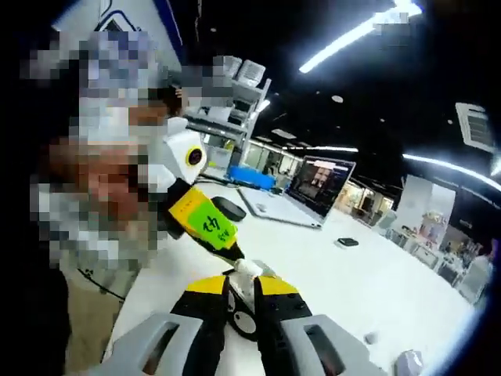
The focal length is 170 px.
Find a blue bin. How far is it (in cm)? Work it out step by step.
Position in the image: (240, 174)
Endpoints: (228, 170), (274, 184)
Apparent size = sqrt((274 - 228)^2 + (184 - 170)^2) = 48 px
Physical size: about 30.0 cm
Depth = focal length * physical size / apparent size = 170 * 30.0 / 48 = 106.2 cm
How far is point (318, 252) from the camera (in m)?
0.331
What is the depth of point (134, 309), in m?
0.094
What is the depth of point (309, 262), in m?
0.279
